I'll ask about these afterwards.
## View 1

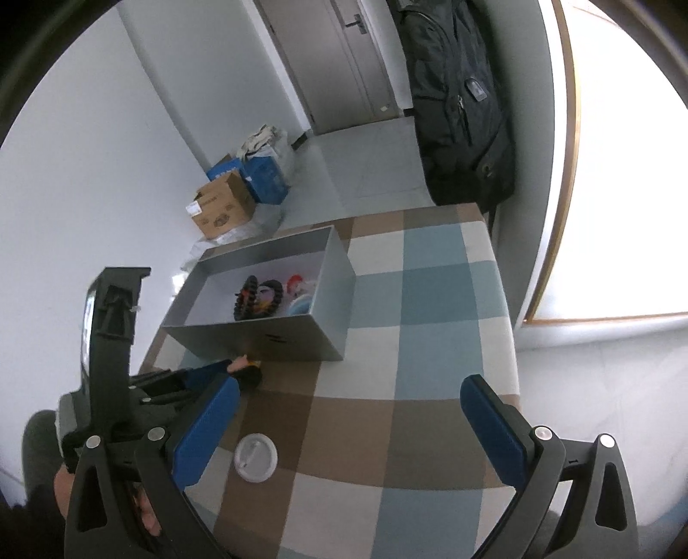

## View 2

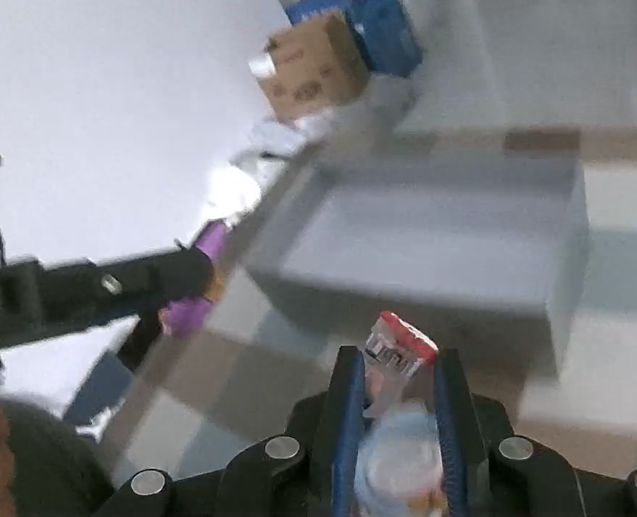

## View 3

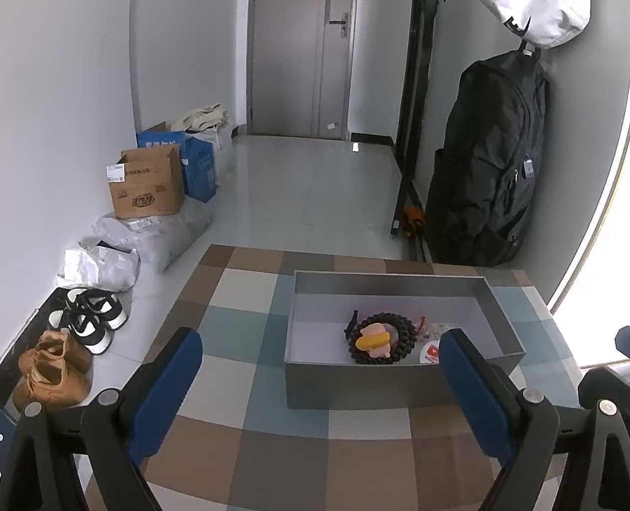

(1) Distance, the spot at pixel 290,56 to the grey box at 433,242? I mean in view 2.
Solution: The distance is about 98.9 centimetres.
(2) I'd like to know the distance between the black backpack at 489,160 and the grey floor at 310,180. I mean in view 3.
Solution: Roughly 129.0 centimetres in a straight line.
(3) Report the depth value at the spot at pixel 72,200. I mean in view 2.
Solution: I'd say 93.7 centimetres.
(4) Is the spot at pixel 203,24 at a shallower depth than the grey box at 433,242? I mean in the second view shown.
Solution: no
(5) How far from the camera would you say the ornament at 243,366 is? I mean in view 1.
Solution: Close to 21.4 centimetres.
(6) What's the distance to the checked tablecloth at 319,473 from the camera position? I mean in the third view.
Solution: Close to 17.1 centimetres.
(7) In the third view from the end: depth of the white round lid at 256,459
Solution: The depth is 16.8 centimetres.
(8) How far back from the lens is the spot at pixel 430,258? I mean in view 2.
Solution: About 27.8 centimetres from the camera.
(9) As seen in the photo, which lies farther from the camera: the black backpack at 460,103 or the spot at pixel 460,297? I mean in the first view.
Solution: It's the black backpack at 460,103.
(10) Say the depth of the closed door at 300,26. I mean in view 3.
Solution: Maybe 186.0 centimetres.
